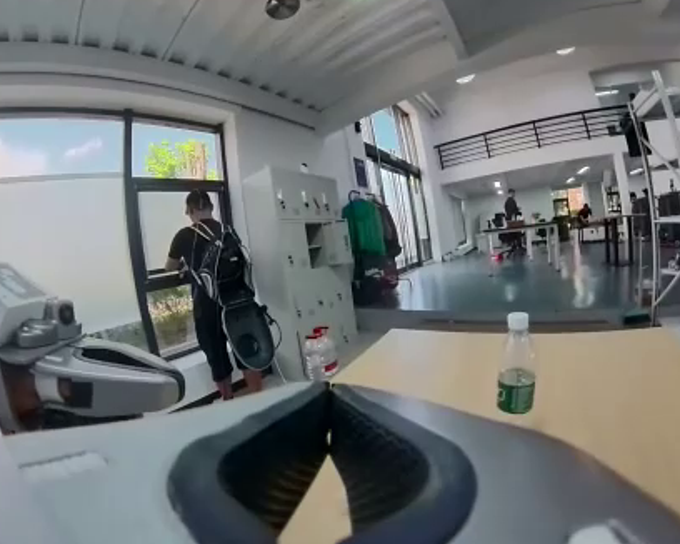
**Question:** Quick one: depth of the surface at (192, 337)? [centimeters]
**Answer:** 202 cm

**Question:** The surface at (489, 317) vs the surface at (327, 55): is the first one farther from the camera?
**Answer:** yes

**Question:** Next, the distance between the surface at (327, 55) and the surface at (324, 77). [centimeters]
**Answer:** 32 cm

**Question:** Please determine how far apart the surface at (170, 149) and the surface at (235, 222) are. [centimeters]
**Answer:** 92 cm

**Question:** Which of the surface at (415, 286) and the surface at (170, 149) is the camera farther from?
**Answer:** the surface at (415, 286)

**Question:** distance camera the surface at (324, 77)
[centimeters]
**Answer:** 215 cm

